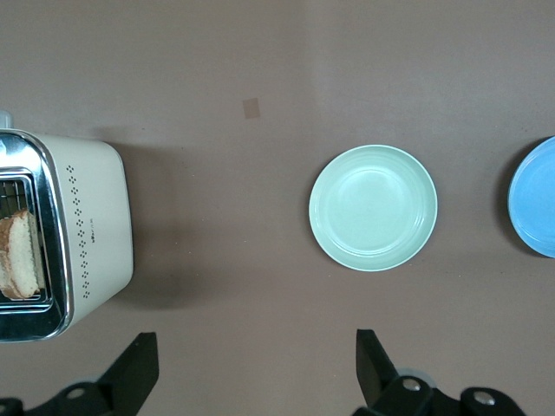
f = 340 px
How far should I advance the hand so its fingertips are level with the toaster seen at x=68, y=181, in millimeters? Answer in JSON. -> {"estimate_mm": 238}
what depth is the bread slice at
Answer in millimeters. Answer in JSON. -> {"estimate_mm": 367}
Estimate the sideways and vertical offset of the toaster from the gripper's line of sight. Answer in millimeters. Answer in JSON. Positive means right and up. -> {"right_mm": -241, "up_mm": 77}
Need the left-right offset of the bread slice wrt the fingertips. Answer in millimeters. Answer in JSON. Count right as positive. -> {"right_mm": -274}
